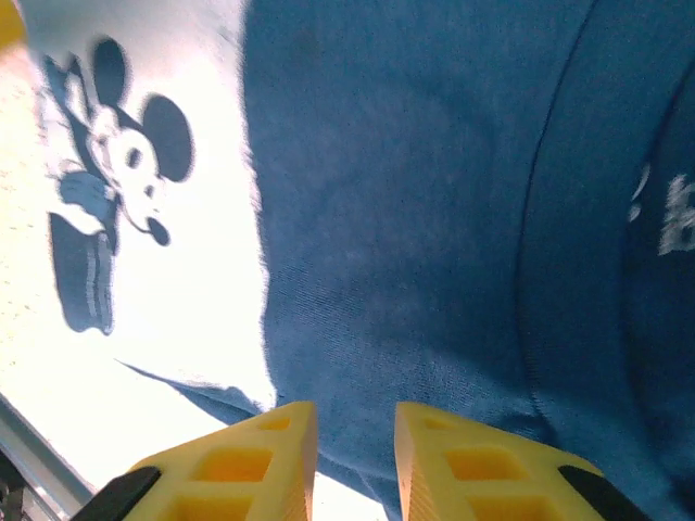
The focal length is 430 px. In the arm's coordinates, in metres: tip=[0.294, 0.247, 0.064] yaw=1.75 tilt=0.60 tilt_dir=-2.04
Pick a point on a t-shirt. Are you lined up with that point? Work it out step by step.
T-shirt: pixel (353, 206)
Where the gripper would land if lowered straight down: (412, 372)
Gap right in the picture ≈ -0.018 m
Gap up in the picture ≈ 0.048 m
Picture right, in the arm's axes = (cos(yaw), sin(yaw)) = (cos(1.75), sin(1.75)) = (-0.178, 0.984)
Picture up, in the arm's axes = (-sin(yaw), cos(yaw)) = (-0.984, -0.178)
Move = gap right × picture right + gap up × picture up = -0.018 × (-0.178, 0.984) + 0.048 × (-0.984, -0.178) = (-0.044, -0.026) m
Target = tip + move = (0.294, 0.247) + (-0.044, -0.026) = (0.250, 0.221) m
Length of the move = √((-0.044)² + (-0.026)²) = 0.051 m
Lined up (within 0.02 m)? 0.051 ≥ 0.02, so no
